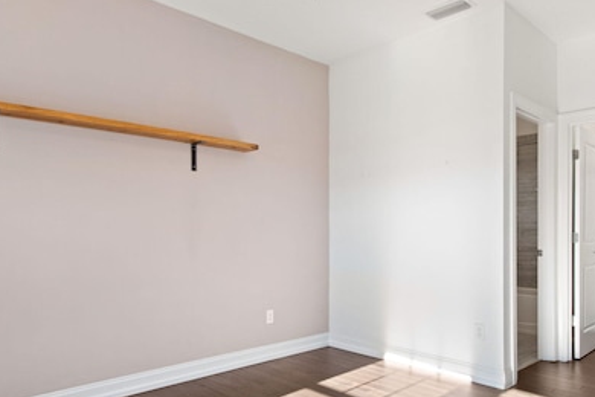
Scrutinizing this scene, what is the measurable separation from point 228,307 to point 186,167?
46.9 inches

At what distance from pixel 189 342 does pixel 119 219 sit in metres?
1.10

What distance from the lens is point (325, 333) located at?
4.61 m

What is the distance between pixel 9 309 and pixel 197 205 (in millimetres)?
1451

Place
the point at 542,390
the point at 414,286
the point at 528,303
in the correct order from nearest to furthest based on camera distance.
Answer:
1. the point at 542,390
2. the point at 414,286
3. the point at 528,303

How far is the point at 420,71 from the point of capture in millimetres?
4038

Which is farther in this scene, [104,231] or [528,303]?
[528,303]

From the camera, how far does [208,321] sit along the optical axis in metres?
3.72

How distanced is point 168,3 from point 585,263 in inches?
164

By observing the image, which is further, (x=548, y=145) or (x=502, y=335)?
(x=548, y=145)

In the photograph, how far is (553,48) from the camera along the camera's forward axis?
418 centimetres

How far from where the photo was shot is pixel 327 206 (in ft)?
15.7

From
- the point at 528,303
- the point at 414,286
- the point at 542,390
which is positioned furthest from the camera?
the point at 528,303

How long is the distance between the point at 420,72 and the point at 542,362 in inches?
108

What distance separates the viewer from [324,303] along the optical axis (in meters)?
4.64

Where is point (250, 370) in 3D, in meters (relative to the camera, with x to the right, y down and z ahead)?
(-0.39, 1.44, 3.79)

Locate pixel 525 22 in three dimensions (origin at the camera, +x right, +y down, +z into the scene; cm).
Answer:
(180, -136, 379)

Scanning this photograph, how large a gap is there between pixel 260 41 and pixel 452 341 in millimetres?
3025

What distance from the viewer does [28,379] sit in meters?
2.82

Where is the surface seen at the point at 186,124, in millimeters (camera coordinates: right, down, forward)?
(-850, -553, 3721)

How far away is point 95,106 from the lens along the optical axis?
328 centimetres

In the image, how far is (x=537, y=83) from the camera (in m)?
3.92

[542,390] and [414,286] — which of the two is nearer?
[542,390]
